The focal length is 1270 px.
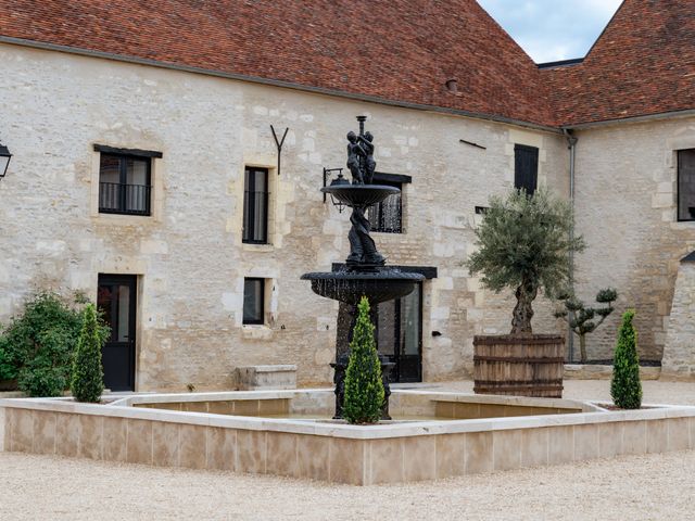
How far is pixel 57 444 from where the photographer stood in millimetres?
11898

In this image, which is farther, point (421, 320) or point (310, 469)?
point (421, 320)

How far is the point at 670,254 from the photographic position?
24094 millimetres

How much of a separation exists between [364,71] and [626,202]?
599cm

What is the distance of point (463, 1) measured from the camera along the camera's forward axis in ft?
88.9

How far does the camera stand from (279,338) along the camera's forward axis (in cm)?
2088

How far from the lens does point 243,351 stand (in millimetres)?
20406

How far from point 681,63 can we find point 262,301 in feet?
31.7

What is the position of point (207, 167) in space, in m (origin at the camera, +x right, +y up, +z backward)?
(-2.21, 1.47, -20.09)

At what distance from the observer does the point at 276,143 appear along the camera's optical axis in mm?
20875

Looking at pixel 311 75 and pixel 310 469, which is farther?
pixel 311 75

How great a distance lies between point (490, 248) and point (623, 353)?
727 cm

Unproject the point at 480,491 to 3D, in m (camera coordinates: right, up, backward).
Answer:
(0.99, -1.72, -9.48)

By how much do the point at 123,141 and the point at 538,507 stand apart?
38.9ft

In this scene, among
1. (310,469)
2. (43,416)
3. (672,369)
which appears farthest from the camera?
(672,369)

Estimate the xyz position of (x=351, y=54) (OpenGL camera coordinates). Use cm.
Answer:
(7, 368, -2272)

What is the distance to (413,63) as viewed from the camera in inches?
936

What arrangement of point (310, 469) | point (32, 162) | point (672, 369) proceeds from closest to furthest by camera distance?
1. point (310, 469)
2. point (32, 162)
3. point (672, 369)

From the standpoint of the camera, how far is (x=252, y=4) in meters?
22.1

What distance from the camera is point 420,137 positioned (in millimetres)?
22969

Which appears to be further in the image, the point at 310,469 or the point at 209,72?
the point at 209,72

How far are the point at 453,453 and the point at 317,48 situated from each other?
518 inches

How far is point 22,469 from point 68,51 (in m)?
9.06
